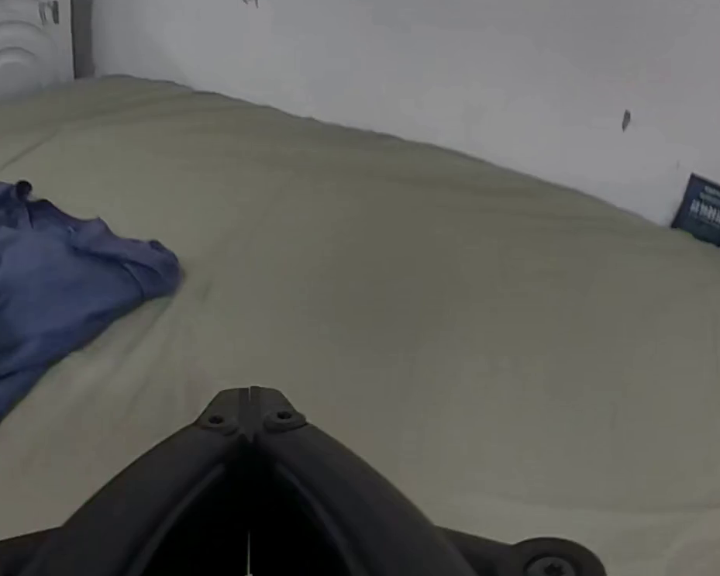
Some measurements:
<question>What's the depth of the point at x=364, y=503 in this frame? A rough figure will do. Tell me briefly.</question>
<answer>3 inches.</answer>
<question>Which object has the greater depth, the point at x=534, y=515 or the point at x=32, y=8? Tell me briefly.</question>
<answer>That would be the point at x=32, y=8.</answer>
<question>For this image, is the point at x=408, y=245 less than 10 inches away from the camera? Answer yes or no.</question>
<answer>no</answer>
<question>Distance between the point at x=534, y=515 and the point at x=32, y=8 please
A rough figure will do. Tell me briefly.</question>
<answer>About 58 inches apart.</answer>
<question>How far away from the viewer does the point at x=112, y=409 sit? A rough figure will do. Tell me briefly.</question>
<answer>Roughly 12 inches from the viewpoint.</answer>
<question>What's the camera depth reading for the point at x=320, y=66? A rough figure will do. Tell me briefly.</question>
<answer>Estimated at 39 inches.</answer>
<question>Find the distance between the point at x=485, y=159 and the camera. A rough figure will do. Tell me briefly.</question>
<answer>Roughly 40 inches.</answer>
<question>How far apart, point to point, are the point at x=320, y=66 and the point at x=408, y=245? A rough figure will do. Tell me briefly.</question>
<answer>Approximately 26 inches.</answer>
